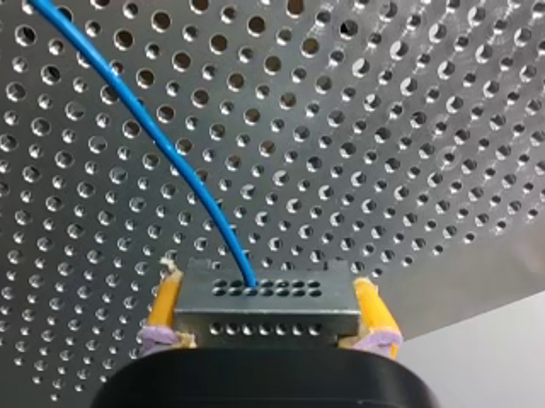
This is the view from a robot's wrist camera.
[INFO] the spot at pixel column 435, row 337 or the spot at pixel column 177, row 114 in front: the spot at pixel column 177, row 114
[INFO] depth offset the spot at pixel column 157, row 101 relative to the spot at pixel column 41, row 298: -5.2 cm
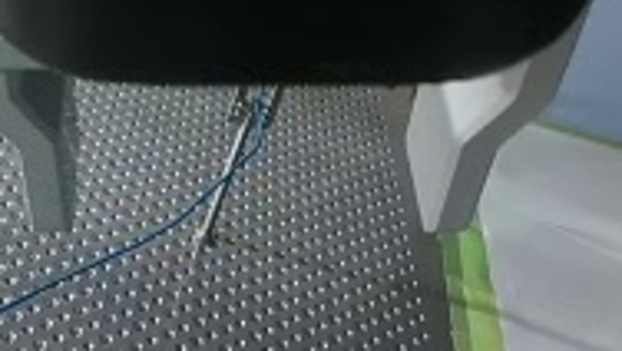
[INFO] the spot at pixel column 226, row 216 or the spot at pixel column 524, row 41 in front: the spot at pixel column 524, row 41
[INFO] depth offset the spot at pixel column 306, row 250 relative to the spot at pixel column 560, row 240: -16.6 cm
